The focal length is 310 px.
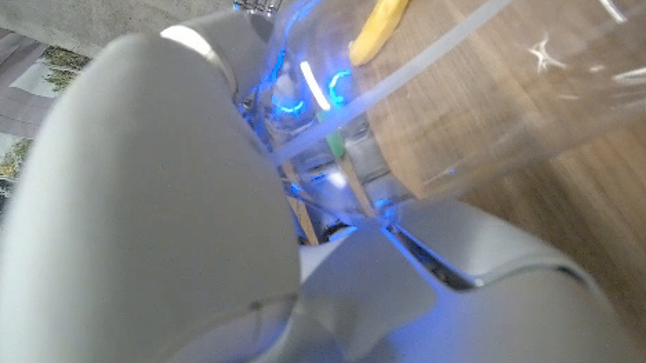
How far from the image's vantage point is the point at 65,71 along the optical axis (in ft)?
2.71

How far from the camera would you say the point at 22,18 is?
0.86 metres

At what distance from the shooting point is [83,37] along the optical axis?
91.9 cm

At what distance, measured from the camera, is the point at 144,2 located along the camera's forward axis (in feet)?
2.97

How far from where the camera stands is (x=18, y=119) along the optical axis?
665 millimetres

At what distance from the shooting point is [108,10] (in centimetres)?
89.6

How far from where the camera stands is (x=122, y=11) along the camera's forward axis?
90.6 centimetres

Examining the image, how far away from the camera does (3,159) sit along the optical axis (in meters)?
0.60
